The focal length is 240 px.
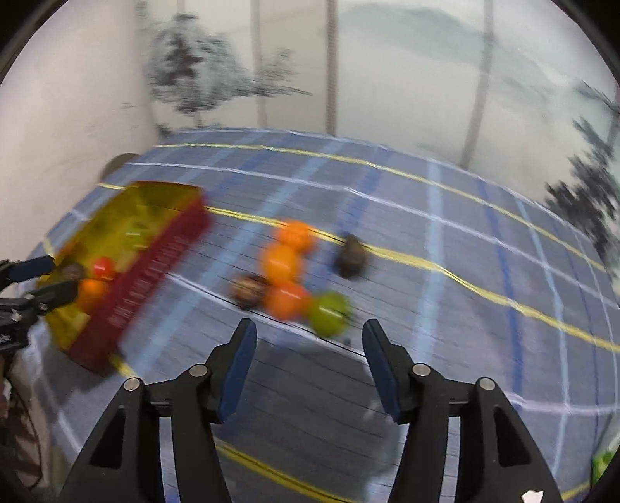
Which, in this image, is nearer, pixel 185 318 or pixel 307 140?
pixel 185 318

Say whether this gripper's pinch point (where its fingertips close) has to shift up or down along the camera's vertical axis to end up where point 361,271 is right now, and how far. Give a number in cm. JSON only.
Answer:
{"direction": "up", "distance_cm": 2.8}

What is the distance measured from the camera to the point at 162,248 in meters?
0.20

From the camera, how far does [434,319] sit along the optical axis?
0.18 m

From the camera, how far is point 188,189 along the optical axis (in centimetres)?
25.7

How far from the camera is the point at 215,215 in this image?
0.952 feet

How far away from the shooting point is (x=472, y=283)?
0.682ft

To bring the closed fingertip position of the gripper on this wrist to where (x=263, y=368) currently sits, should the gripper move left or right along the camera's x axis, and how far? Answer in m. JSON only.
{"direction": "left", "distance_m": 0.034}

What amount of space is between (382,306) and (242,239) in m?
0.16

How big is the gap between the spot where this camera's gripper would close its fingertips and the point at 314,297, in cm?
4.5

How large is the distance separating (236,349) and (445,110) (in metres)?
0.83

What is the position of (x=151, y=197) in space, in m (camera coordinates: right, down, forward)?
(-0.240, -0.100, 0.297)

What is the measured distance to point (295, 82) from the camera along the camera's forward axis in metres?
0.75

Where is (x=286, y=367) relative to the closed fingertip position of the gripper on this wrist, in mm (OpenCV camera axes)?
(-17, 42, 34)

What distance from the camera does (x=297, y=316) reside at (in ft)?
0.58

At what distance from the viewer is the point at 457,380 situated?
145mm

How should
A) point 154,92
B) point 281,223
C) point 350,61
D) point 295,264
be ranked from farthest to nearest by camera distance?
1. point 154,92
2. point 350,61
3. point 281,223
4. point 295,264

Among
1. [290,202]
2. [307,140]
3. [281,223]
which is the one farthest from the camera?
[307,140]

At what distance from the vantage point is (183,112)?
1.16 metres

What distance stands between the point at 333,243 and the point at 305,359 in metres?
0.13

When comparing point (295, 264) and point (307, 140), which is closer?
point (295, 264)

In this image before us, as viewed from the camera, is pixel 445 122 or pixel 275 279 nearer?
pixel 275 279

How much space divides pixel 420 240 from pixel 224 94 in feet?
4.26

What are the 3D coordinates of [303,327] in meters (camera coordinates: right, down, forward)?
(-0.003, 0.052, 0.185)

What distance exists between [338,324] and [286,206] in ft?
0.61

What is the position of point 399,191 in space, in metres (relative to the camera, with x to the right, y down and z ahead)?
(0.136, -0.105, 0.324)

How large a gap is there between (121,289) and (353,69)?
0.83 metres
